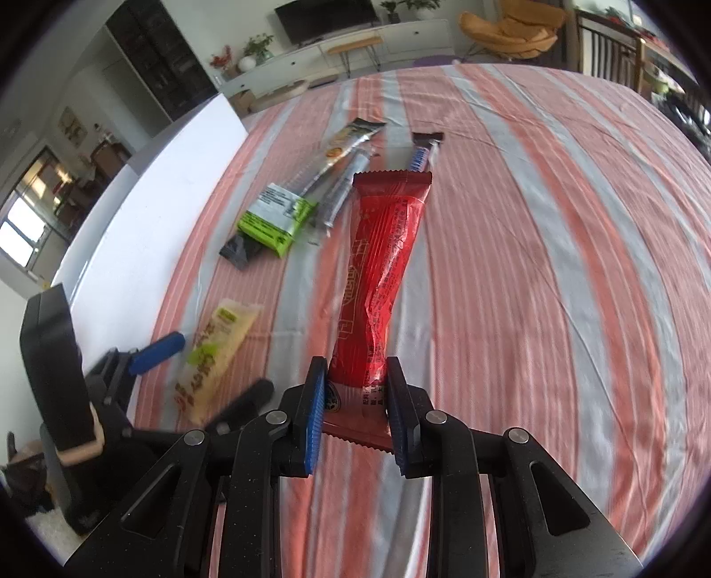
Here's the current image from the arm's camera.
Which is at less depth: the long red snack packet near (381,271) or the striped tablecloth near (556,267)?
long red snack packet

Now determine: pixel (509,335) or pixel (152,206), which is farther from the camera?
pixel (152,206)

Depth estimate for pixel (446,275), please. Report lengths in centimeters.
16.5

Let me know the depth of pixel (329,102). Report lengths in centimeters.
36.7

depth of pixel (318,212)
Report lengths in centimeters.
20.8

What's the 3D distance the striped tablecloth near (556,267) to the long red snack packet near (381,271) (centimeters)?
12.5

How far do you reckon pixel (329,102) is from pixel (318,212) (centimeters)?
29.5

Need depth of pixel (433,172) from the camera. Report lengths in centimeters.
21.4

